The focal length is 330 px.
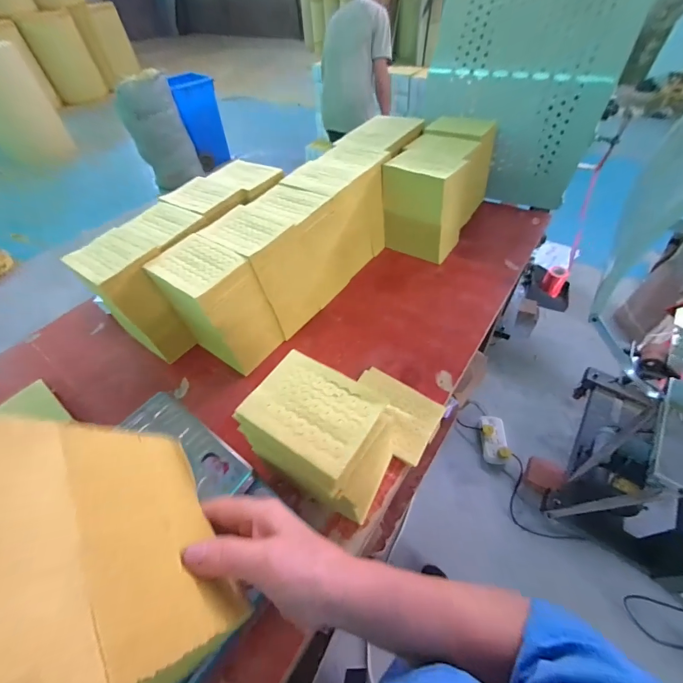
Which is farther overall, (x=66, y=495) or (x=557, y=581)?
(x=557, y=581)

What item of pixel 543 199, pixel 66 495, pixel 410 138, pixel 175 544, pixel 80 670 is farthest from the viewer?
pixel 543 199

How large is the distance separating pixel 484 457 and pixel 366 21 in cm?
211.2

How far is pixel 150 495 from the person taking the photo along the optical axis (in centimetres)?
24.4

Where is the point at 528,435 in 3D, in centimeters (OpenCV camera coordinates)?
(83.7, 41.9, 145.5)

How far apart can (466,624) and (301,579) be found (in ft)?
0.504

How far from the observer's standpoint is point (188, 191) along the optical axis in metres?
0.744

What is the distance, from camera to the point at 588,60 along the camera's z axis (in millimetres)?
785

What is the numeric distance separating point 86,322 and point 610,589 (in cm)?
175.9

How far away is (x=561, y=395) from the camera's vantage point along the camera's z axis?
4.938 ft

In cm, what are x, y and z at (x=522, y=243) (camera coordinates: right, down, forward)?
(46.6, -25.4, 84.1)

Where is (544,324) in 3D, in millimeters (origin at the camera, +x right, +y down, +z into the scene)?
(1081, -89, 1730)

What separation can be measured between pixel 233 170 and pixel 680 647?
187.9cm

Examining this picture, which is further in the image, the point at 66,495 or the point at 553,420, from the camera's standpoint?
the point at 553,420

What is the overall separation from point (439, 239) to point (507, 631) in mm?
713

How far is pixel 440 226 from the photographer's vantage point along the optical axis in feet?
2.503

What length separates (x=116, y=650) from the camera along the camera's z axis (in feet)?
0.544

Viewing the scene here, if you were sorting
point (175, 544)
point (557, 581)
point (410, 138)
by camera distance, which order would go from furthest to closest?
point (557, 581) > point (410, 138) > point (175, 544)

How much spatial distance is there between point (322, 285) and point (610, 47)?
2.833 ft

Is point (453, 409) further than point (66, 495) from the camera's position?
Yes

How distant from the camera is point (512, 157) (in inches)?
36.96

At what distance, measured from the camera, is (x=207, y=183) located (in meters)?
0.756

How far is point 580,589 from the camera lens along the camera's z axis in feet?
3.673
